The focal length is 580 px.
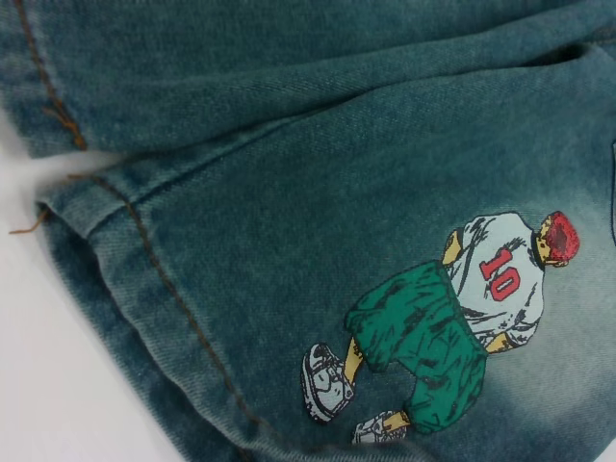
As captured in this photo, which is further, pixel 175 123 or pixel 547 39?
pixel 547 39

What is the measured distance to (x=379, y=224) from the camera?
0.745 feet

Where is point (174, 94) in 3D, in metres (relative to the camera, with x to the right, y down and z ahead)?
(-0.040, -0.044, 0.185)

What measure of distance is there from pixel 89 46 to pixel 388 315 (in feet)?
0.447

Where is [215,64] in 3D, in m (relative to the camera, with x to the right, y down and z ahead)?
(-0.029, -0.058, 0.199)

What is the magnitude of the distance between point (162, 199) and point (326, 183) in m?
0.066

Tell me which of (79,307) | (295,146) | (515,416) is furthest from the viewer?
(515,416)

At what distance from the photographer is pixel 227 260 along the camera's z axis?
187 millimetres

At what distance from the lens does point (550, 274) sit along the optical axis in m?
0.279

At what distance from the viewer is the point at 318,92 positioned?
206mm

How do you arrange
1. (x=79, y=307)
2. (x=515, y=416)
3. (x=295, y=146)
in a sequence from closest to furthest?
(x=79, y=307) → (x=295, y=146) → (x=515, y=416)

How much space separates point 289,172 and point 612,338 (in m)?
0.196

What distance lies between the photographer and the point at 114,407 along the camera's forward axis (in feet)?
0.533

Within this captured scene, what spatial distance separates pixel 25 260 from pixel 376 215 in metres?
0.125

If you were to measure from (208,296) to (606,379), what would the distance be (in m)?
0.204

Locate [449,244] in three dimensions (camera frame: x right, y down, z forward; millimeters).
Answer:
(62, 4, 247)

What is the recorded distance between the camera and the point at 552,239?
0.285 meters

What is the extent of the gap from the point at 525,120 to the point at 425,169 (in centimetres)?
5.7

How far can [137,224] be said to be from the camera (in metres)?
0.168

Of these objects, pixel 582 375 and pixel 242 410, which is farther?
pixel 582 375

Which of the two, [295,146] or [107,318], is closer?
[107,318]

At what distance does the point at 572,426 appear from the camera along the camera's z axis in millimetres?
256

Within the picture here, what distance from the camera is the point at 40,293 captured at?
158 millimetres
